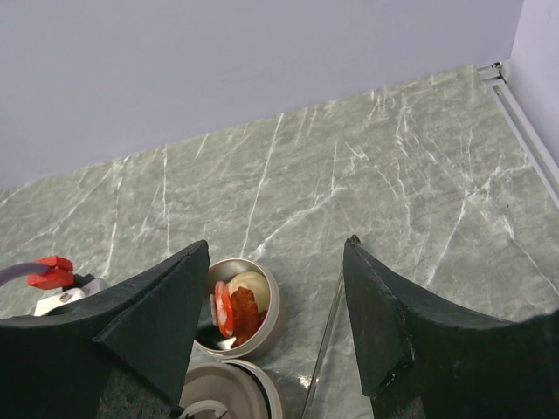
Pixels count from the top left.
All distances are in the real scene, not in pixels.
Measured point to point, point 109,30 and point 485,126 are 565 mm apart.
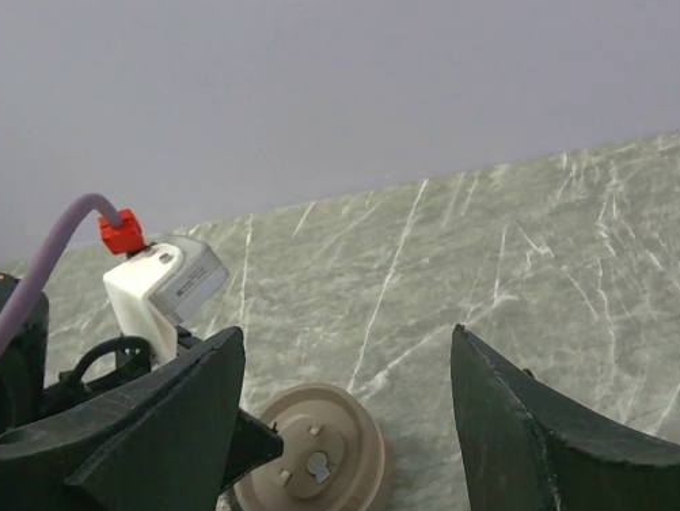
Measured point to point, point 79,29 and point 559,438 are 652 mm apart.
